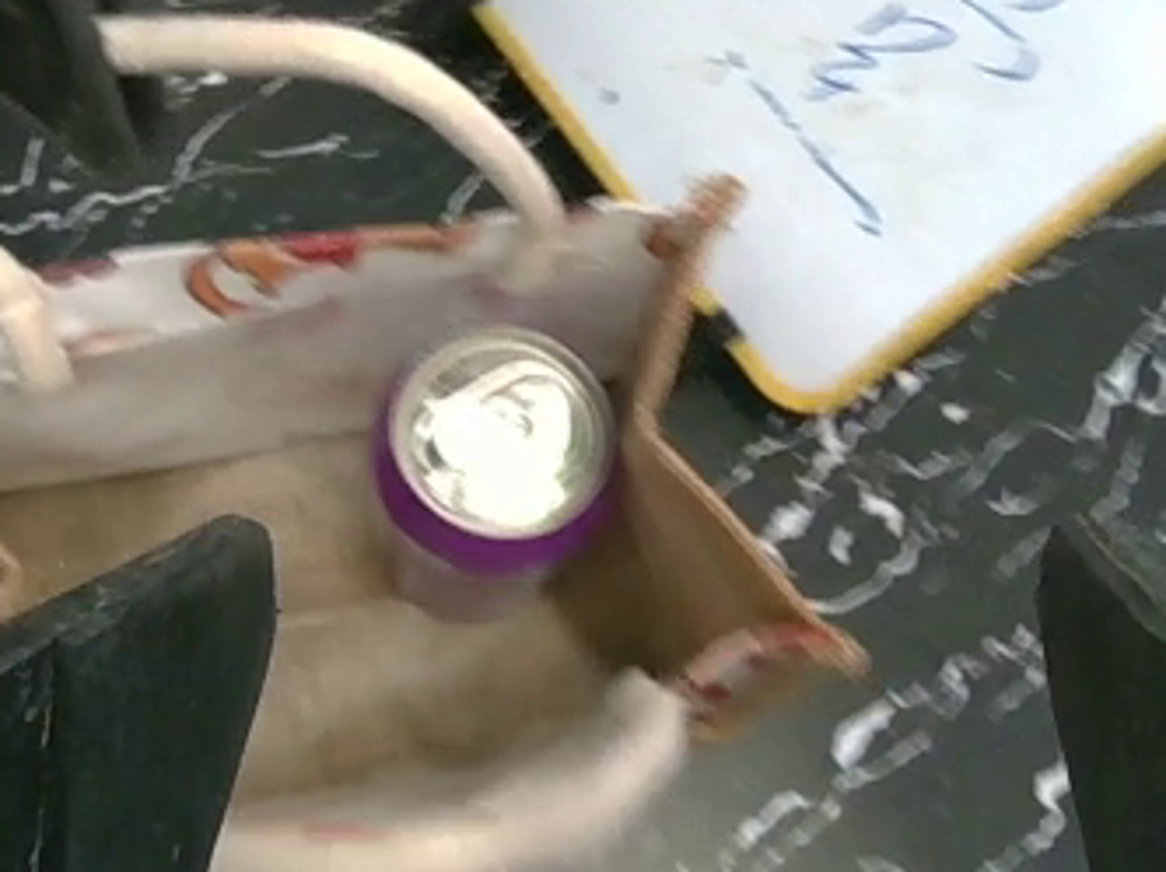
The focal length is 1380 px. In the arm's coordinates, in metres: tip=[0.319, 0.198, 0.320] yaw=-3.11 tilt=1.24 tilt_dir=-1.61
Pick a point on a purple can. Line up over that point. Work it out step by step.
Purple can: pixel (495, 450)
Going straight down, the gripper lands at: (482, 769)
Offset right in the image ≈ -0.007 m
Offset up in the image ≈ 0.068 m
Image right, in the arm's axes = (cos(yaw), sin(yaw)) = (cos(-3.11), sin(-3.11)) = (-1.000, -0.032)
Image up, in the arm's axes = (-sin(yaw), cos(yaw)) = (0.032, -1.000)
Move = offset right × image right + offset up × image up = -0.007 × (-1.000, -0.032) + 0.068 × (0.032, -1.000) = (0.009, -0.068) m
Goal = tip + move = (0.319, 0.198) + (0.009, -0.068) = (0.328, 0.130) m
Length of the move = √(0.009² + (-0.068)²) = 0.069 m
Lined up before moving (within 0.02 m)? 0.069 ≥ 0.02, so no
